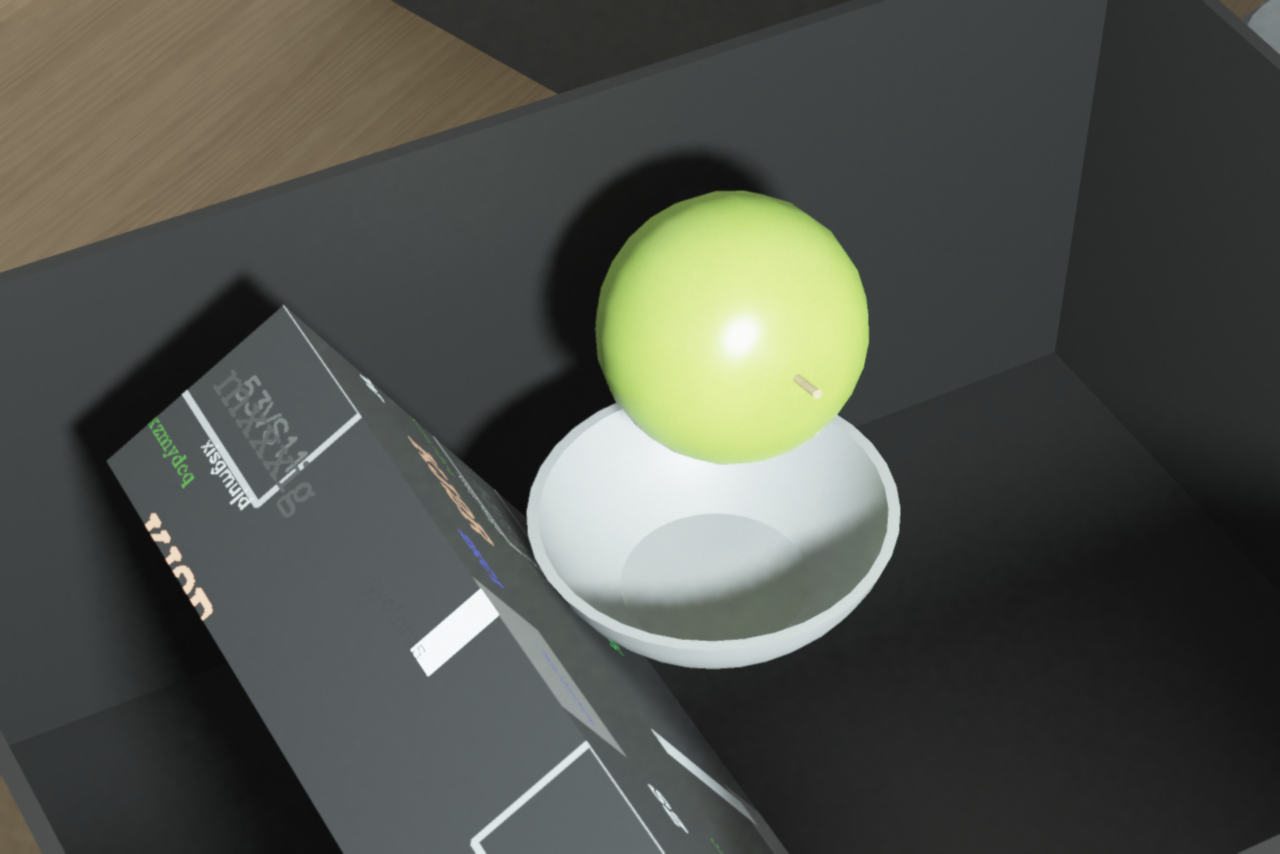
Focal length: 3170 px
Give the 3D distance separating pixel (1069, 276) and the bowl at (711, 540).
19.5 cm.
Tell which is farther away: pixel (1069, 276) or pixel (63, 554).
Pixel (1069, 276).
what is distance of the bowl at (711, 540) to the camera
87.0 cm.
how far apart pixel (455, 300) and pixel (1042, 574)
20.7 cm.
Find the distance between pixel (455, 300) and the camera.
87.6 cm.
What depth would a depth sensor at the camera report for pixel (1080, 566)?
96.0 cm.
Is pixel (175, 377) out past 200 cm from the camera? Answer yes or no.
No.
